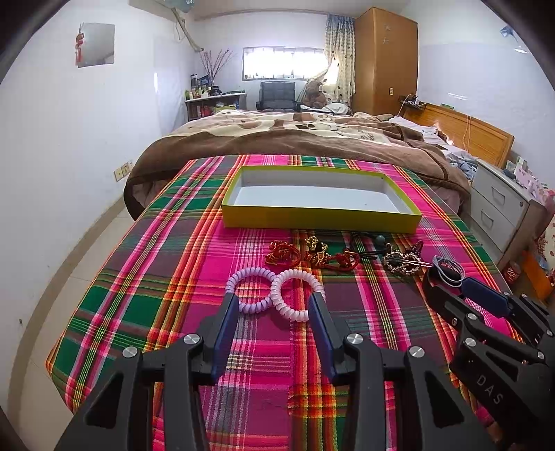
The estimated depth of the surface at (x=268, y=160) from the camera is 0.49 metres.
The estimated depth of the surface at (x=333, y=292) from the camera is 0.20 metres.
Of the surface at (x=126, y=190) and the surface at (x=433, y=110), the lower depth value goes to the surface at (x=126, y=190).
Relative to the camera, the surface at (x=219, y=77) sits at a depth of 2.24 metres.
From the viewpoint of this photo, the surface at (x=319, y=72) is 2.16 metres away.
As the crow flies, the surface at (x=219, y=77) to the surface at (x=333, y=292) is 3.22 metres.
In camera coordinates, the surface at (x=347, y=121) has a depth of 1.29 metres.
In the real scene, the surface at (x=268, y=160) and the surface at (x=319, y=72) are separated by 2.75 metres, point to point.
